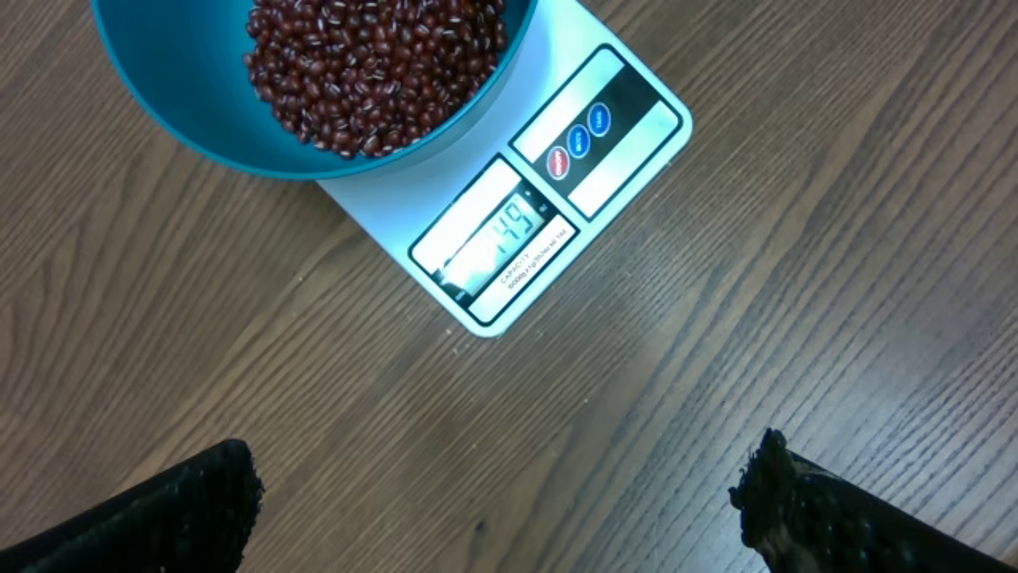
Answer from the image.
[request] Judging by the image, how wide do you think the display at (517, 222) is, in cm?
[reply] about 2 cm
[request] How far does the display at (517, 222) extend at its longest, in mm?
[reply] about 53 mm
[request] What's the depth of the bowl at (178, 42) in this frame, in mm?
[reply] about 215 mm
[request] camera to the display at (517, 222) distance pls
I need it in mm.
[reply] about 254 mm
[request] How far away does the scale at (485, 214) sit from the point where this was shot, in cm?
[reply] about 25 cm
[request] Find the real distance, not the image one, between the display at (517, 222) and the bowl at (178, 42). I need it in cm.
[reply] about 16 cm
